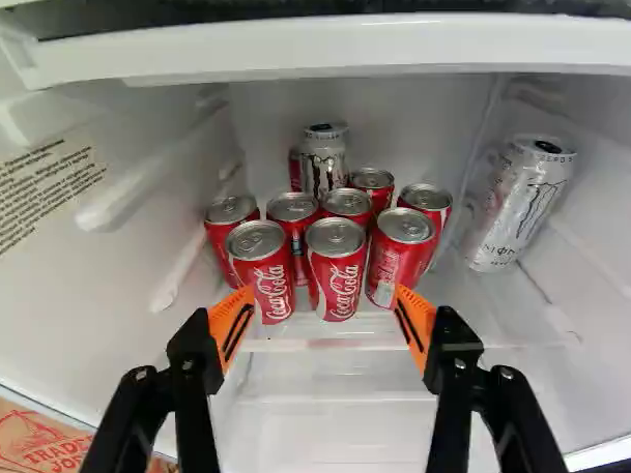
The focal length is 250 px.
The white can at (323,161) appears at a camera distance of 30 centimetres.
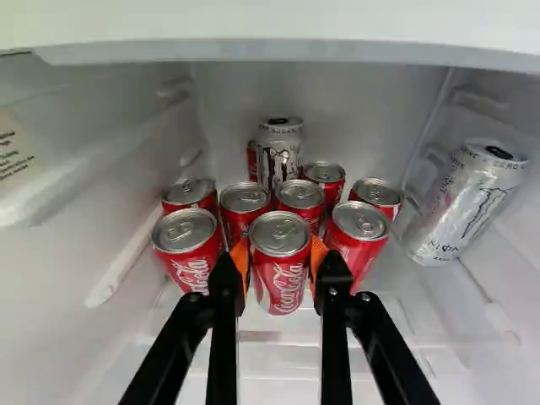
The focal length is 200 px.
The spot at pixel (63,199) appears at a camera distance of 12 centimetres.
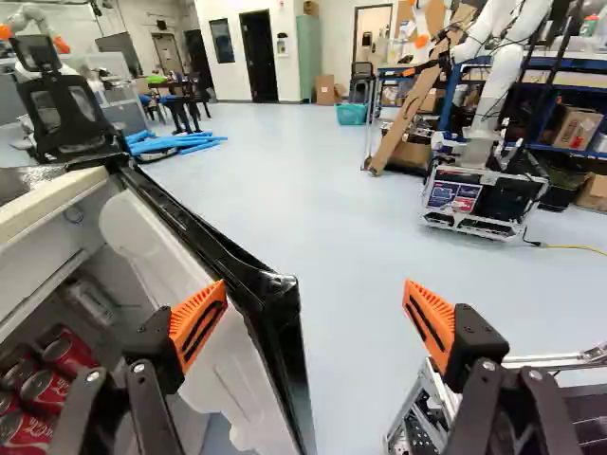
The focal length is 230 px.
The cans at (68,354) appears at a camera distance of 44 centimetres.
